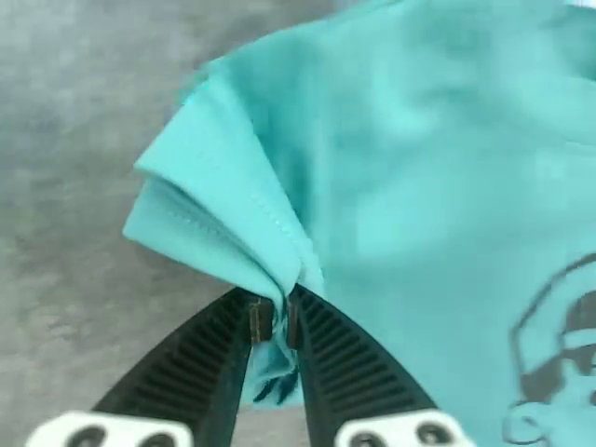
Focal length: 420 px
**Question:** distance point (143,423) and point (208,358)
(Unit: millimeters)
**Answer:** 24 mm

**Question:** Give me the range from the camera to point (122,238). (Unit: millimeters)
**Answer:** 163 mm

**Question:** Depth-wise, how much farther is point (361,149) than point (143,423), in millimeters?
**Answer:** 73 mm

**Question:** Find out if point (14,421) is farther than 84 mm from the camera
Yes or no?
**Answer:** yes

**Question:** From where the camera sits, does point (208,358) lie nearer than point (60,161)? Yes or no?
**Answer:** yes

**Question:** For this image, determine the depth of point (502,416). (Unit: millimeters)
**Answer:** 188 mm

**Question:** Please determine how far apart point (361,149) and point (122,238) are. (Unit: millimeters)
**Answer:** 97 mm

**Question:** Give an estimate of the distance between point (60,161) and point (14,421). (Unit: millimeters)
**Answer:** 132 mm

